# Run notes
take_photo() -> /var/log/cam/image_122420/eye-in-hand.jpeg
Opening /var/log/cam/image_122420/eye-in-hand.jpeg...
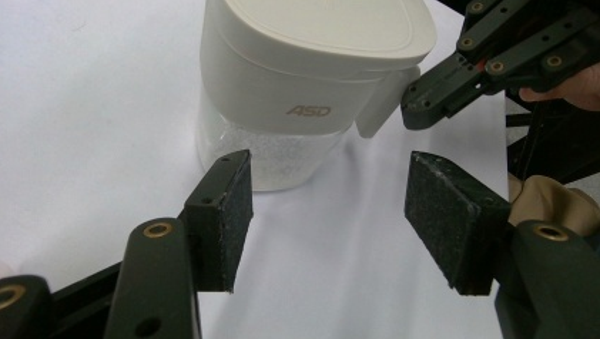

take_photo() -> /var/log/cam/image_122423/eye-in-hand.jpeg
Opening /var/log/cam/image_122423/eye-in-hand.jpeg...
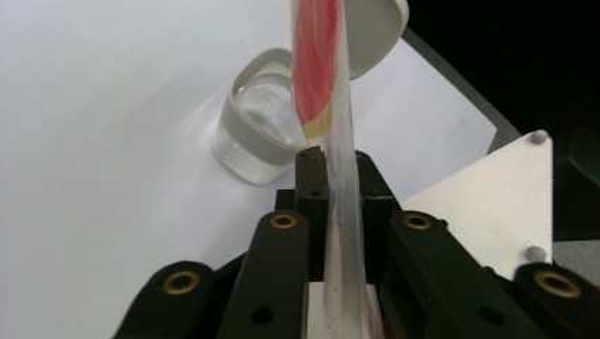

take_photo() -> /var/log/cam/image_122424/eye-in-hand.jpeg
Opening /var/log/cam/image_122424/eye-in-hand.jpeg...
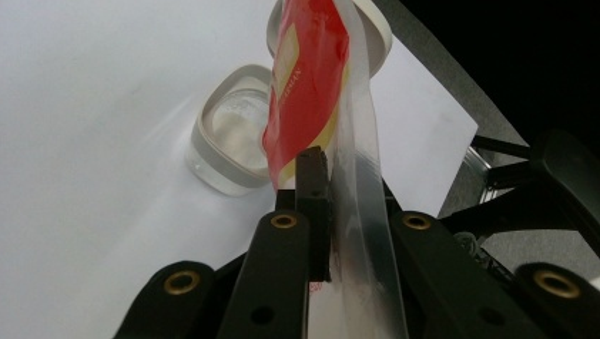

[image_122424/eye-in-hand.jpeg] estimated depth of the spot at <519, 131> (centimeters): 131.6
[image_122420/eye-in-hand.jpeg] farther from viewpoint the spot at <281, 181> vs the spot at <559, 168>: spot at <559, 168>
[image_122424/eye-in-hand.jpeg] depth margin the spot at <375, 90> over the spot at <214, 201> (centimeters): 10.5
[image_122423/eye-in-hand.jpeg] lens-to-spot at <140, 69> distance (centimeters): 29.8
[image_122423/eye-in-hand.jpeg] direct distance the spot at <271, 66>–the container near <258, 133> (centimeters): 6.9
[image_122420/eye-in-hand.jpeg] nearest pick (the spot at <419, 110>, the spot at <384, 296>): spot at <419, 110>
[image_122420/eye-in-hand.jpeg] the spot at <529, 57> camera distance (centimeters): 14.3
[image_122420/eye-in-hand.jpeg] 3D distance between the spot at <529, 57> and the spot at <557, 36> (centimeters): 1.5
